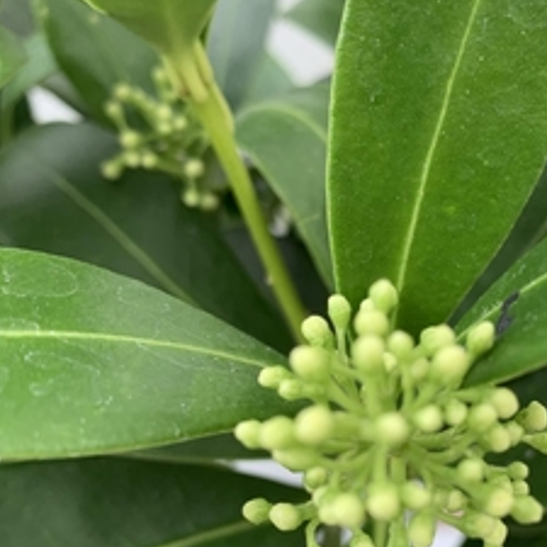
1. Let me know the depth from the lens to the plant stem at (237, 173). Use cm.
Approx. 30.8 cm
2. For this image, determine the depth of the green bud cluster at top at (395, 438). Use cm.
Approx. 23.1 cm
